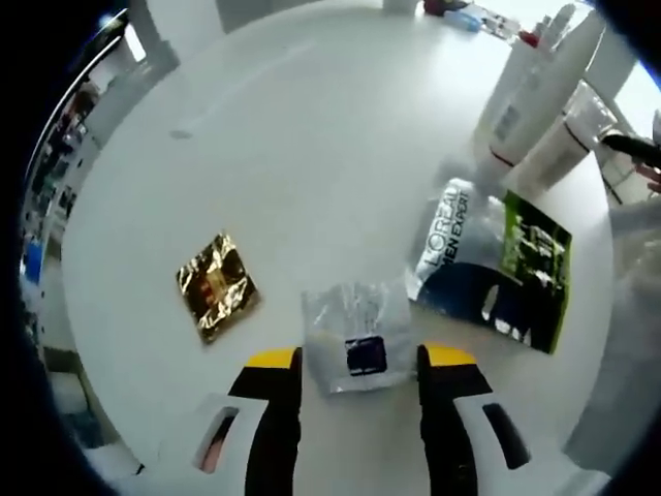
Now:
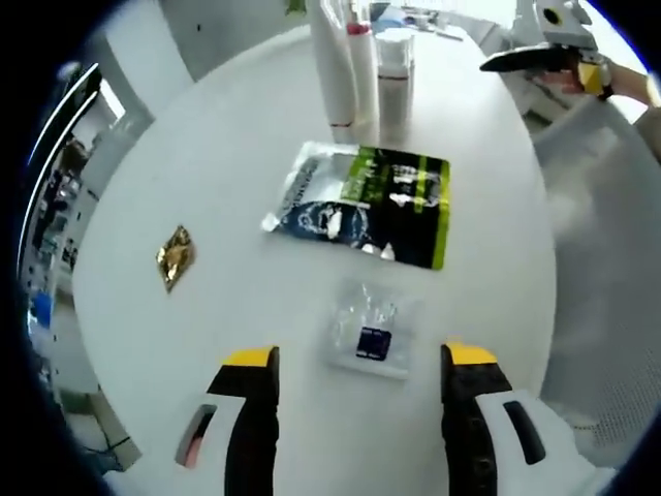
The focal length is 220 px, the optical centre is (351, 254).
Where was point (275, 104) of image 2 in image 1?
[369, 77]
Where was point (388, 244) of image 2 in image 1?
[529, 329]
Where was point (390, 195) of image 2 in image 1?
[537, 272]
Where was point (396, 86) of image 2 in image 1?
[577, 152]
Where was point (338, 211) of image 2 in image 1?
[495, 283]
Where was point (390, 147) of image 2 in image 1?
[530, 199]
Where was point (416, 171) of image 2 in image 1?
[552, 241]
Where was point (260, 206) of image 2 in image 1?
[388, 246]
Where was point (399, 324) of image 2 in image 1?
[516, 404]
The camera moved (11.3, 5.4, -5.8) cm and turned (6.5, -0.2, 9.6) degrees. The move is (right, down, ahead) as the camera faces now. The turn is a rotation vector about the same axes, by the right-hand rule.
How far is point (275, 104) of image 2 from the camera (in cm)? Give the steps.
In image 1: (369, 77)
Lens distortion: too large to triangulate
Estimated depth ~ 28.1 cm
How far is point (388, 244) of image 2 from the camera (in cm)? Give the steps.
In image 1: (529, 329)
Lens distortion: too large to triangulate
Estimated depth ~ 16.8 cm
